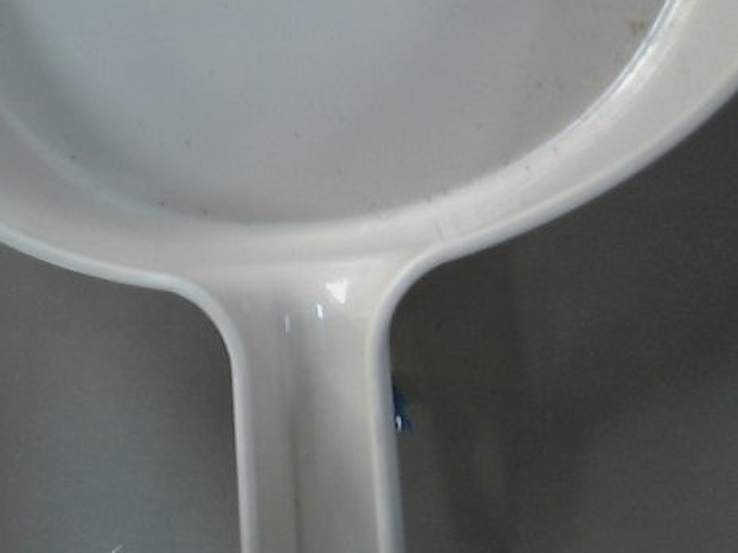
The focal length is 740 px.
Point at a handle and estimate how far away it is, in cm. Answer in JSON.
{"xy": [308, 342], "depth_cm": 15.6}
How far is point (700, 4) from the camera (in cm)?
17.3
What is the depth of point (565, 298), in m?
0.20
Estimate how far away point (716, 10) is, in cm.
16.7
